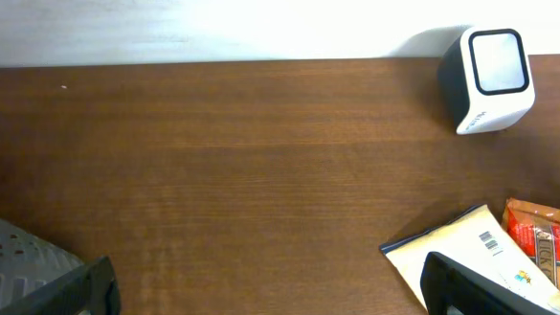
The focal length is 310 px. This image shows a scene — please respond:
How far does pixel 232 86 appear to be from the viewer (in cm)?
47.1

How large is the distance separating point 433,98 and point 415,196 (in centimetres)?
16.5

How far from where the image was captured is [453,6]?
1.389 ft

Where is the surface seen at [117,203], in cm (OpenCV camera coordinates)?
(-20.9, 5.9, 39.0)

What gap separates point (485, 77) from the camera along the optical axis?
405 millimetres

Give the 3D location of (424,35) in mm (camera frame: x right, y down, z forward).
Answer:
(215, -181, 469)

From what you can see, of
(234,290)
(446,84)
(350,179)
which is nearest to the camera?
(234,290)

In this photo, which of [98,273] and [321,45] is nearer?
[98,273]

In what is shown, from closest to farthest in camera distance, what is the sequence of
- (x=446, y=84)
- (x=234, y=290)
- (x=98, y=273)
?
(x=98, y=273) → (x=234, y=290) → (x=446, y=84)

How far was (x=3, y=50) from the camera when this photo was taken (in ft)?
1.45

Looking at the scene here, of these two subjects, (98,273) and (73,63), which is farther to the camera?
(73,63)

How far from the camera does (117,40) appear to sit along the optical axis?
1.445 feet

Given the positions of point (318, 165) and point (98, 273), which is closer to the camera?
point (98, 273)

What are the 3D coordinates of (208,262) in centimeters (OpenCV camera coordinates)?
(-8.6, 12.5, 36.5)

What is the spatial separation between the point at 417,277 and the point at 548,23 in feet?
1.37

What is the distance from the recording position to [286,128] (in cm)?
44.5

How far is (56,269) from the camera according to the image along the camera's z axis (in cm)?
26.9

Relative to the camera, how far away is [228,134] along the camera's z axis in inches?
17.23

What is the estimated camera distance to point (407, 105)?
18.48 inches

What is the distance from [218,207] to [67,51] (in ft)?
1.09

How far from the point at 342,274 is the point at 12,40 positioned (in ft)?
1.80

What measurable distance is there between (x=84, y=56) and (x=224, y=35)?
22.0cm

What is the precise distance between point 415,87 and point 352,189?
201mm
